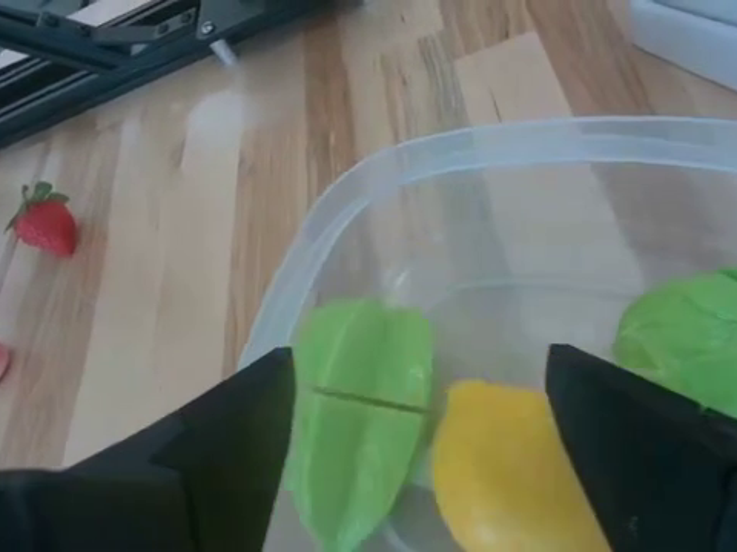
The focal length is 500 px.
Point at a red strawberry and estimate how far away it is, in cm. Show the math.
Position in the image: (43, 223)
Edges: (37, 247), (57, 193)
Span in the image = √((57 - 37)² + (247 - 193)²) = 58 px
Real span ≈ 3.6 cm
Depth = focal length · real span / span in the image = 500 · 3.6 / 58 = 31.0 cm
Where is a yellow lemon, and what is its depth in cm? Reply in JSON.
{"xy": [515, 506], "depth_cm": 11.5}
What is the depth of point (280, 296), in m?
0.17
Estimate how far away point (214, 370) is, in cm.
22.7
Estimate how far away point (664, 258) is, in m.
0.17
